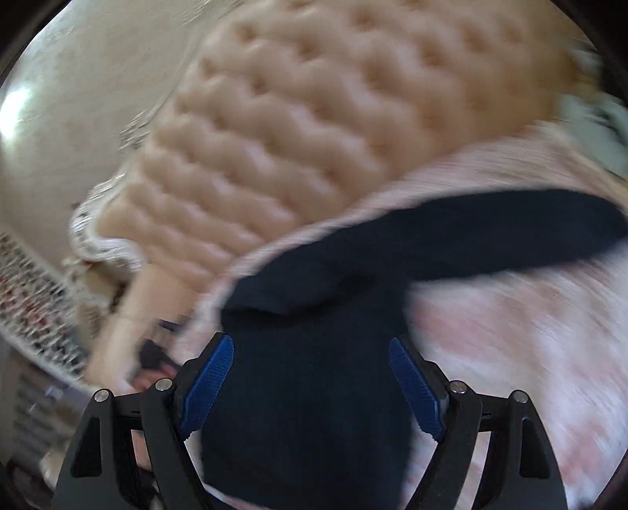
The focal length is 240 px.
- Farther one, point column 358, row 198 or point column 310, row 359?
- point column 358, row 198
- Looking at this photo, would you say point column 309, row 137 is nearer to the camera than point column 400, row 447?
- no
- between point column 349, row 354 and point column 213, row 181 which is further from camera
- point column 213, row 181
